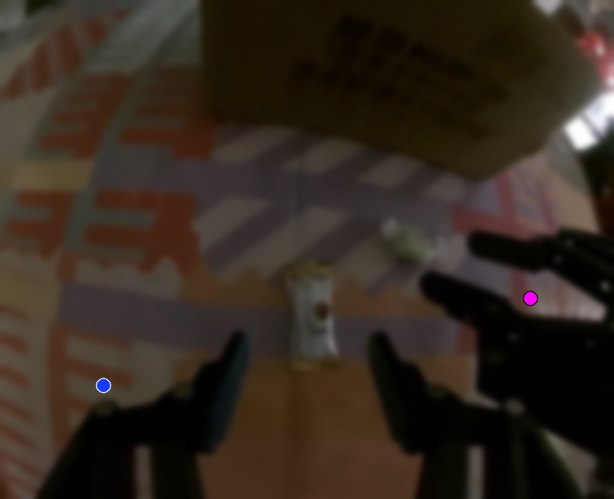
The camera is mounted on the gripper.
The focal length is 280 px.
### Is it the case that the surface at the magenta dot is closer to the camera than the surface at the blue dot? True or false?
False.

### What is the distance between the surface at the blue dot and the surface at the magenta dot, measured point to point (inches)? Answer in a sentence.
They're about 12.9 inches apart.

